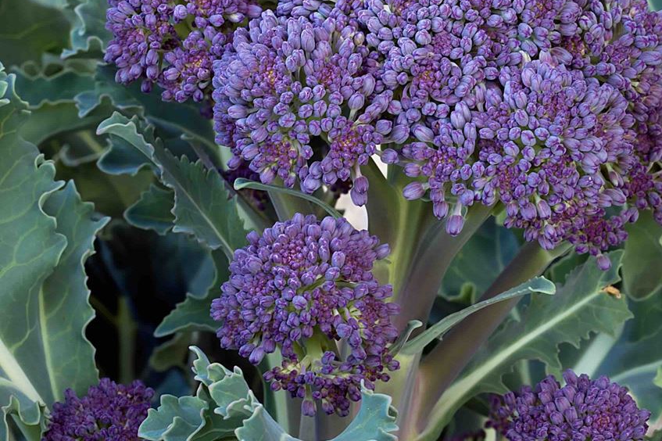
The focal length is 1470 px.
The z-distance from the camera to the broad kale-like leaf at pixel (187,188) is 0.41 meters.
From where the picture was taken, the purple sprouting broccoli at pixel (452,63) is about 0.37 meters away.
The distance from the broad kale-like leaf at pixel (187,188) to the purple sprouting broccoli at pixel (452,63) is 0.09 meters.
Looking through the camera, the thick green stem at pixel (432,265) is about 0.40 meters away.
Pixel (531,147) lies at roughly 0.36 meters from the camera.
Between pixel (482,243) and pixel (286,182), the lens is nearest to pixel (286,182).
